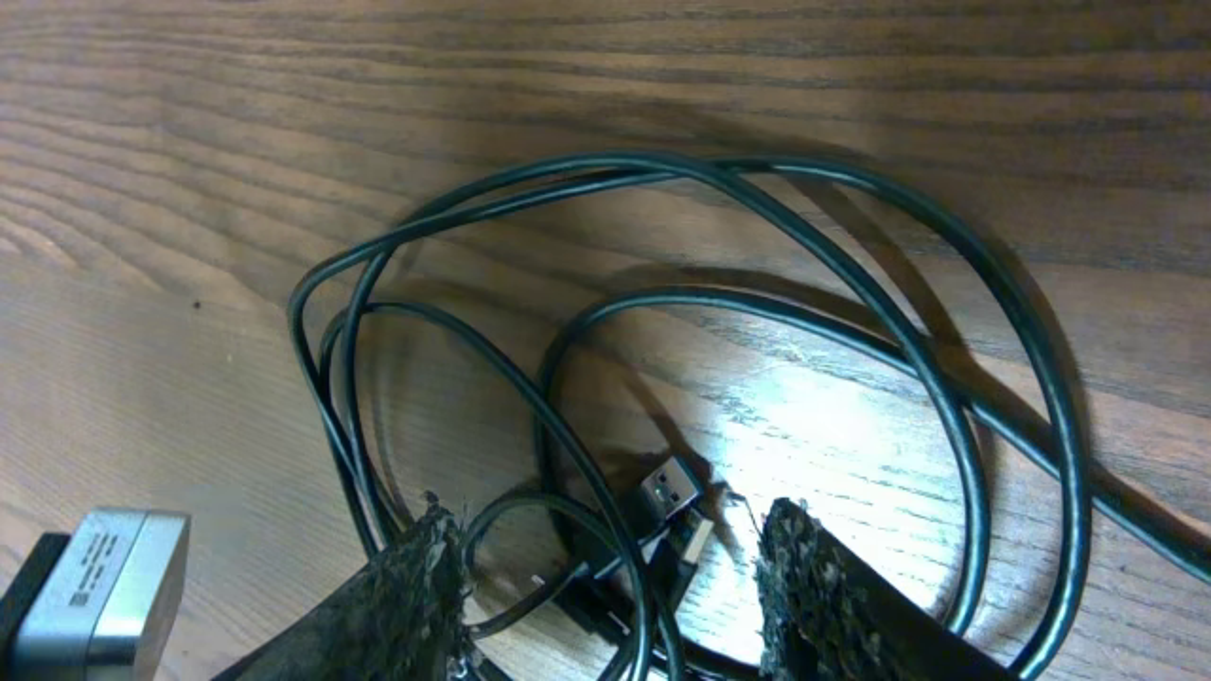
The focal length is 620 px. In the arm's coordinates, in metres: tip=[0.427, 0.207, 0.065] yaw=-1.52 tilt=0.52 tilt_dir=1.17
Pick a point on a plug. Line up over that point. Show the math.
Plug: pixel (661, 496)
Where the gripper would land: (732, 422)
Gap right in the picture ~ -0.017 m
Gap up in the picture ~ -0.022 m
Picture right, in the arm's axes = (cos(yaw), sin(yaw)) = (cos(-1.52), sin(-1.52)) = (0.051, -0.999)
Picture up, in the arm's axes = (-sin(yaw), cos(yaw)) = (0.999, 0.051)
Move = gap right * picture right + gap up * picture up = -0.017 * (0.051, -0.999) + (-0.022) * (0.999, 0.051) = (-0.023, 0.016) m
New position = tip + move = (0.427, 0.207) + (-0.023, 0.016) = (0.404, 0.223) m
Length of the move = sqrt((-0.023)**2 + 0.016**2) = 0.028 m
Already lined up (within 0.02 m)? 0.028 >= 0.02, so no
